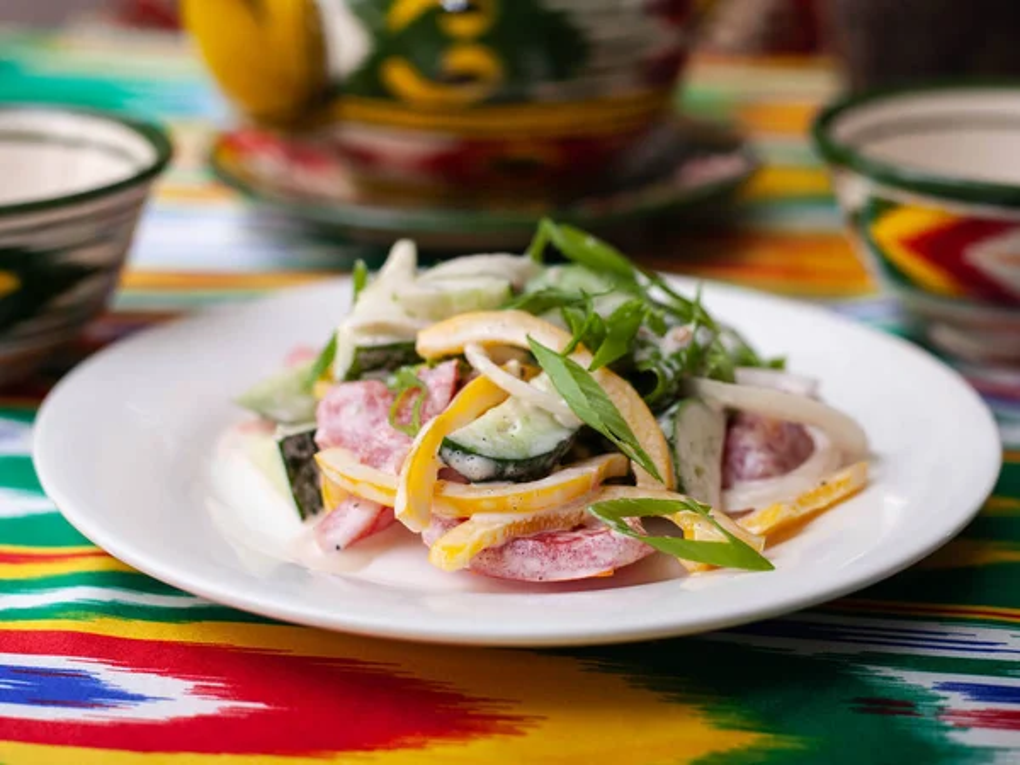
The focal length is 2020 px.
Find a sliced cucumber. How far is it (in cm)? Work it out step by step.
Position in the image: (509, 444)
Edge pixels: (439, 454), (577, 432)
Apparent size = sqrt((577 - 439)**2 + (454 - 432)**2) = 140 px
Actual size ~ 3.2 cm
Distance = focal length * actual size / apparent size = 2020 * 3.2 / 140 = 46.2 cm
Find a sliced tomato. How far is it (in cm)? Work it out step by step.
Position in the image: (551, 553)
Edge pixels: (422, 539), (651, 553)
Apparent size = sqrt((651 - 422)**2 + (553 - 539)**2) = 229 px
Actual size ~ 5.1 cm
Distance = focal length * actual size / apparent size = 2020 * 5.1 / 229 = 45.0 cm
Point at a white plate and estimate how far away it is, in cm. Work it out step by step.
Position in the image: (247, 560)
Edge pixels: (43, 478), (988, 492)
Apparent size = sqrt((988 - 43)**2 + (492 - 478)**2) = 945 px
Actual size ~ 22.6 cm
Distance = focal length * actual size / apparent size = 2020 * 22.6 / 945 = 48.3 cm
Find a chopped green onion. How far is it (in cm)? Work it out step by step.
Position in the image: (679, 544)
Edge pixels: (594, 504), (774, 566)
Apparent size = sqrt((774 - 594)**2 + (566 - 504)**2) = 190 px
Actual size ~ 4.2 cm
Distance = focal length * actual size / apparent size = 2020 * 4.2 / 190 = 44.7 cm
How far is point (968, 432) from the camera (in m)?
0.510
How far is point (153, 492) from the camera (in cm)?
48.9
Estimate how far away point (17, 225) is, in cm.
55.0
